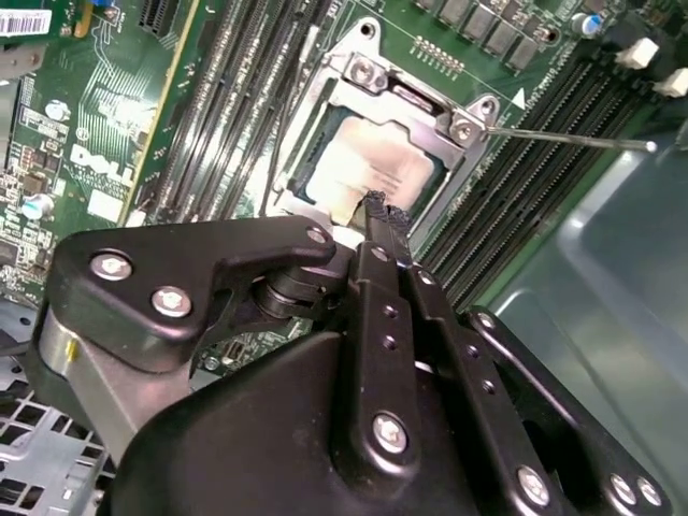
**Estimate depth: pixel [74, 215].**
Its depth is about 18.9 cm.

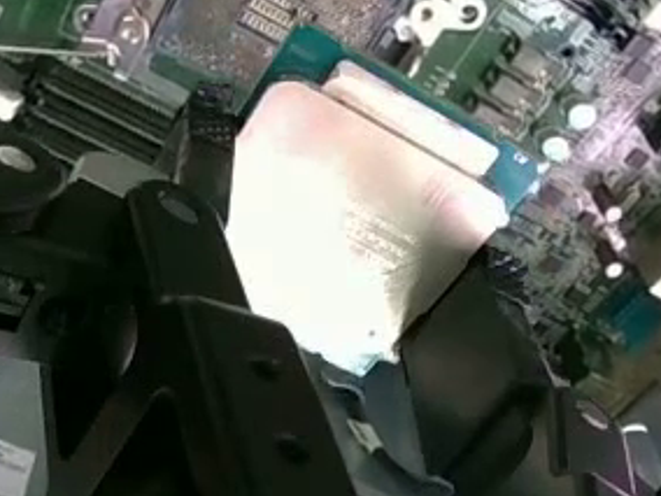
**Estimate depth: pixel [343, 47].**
Its depth is about 13.8 cm.

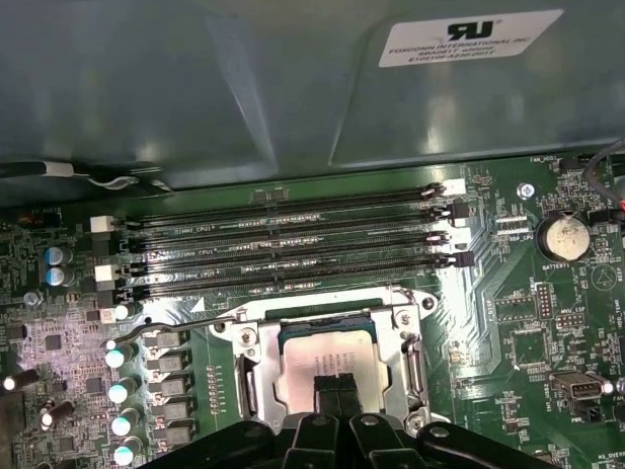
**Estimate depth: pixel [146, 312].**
Its depth is about 17.9 cm.

